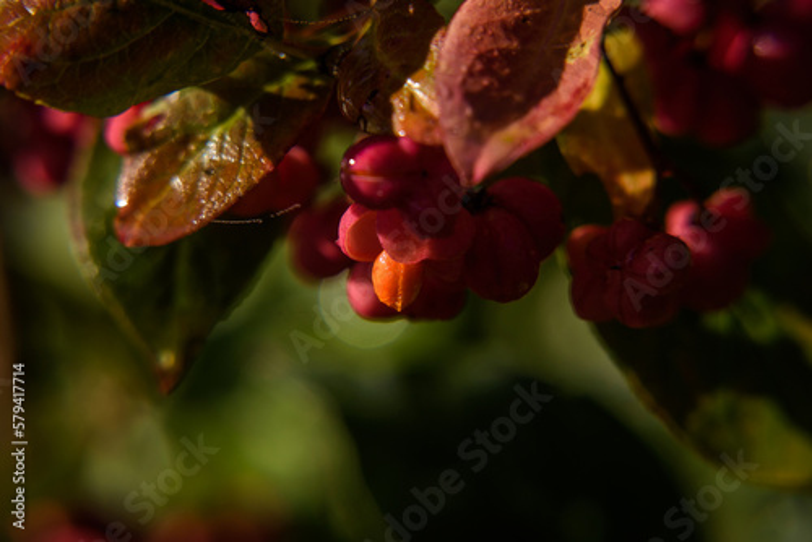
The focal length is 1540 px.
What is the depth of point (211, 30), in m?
0.159
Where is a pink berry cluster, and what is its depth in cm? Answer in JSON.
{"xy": [434, 231], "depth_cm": 15.4}
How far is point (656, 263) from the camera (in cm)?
16.4
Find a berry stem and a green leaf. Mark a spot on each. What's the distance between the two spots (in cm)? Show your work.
Berry stem: at (647, 133), depth ≈ 18.3 cm
Green leaf: at (163, 275), depth ≈ 18.6 cm
Difference across the image ≈ 6.0 cm
Depth difference = 18.6 - 18.3 = 0.3 cm
Straight-line distance = √(difference across the image² + depth difference²) = √(6.0² + 0.3²) = 6.0 cm
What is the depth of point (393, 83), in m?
0.151
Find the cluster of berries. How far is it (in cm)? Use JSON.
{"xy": [666, 262], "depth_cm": 16.5}
